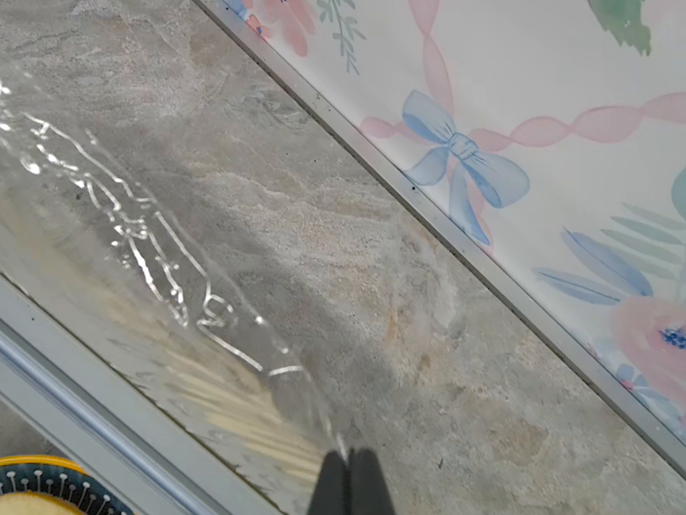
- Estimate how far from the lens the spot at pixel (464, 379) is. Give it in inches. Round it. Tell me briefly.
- In camera coordinates, the spot at pixel (464, 379) has a depth of 19 inches.
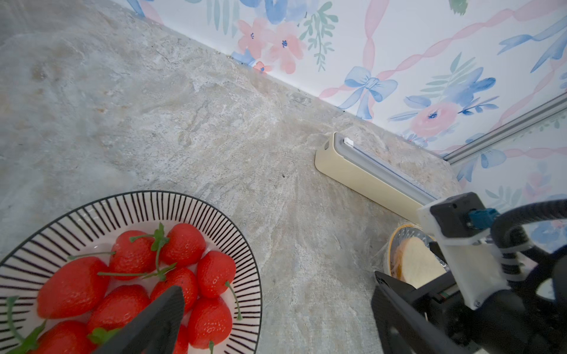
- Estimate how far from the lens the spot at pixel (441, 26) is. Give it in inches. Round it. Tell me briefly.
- In camera coordinates, the spot at pixel (441, 26) has a depth of 16 inches.
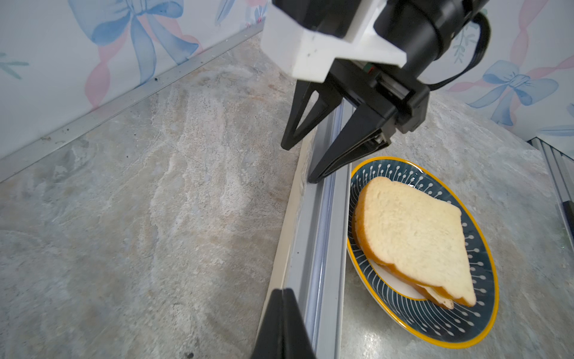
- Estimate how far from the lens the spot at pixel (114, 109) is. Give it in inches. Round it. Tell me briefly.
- In camera coordinates, the spot at pixel (114, 109) has a depth of 10 inches.
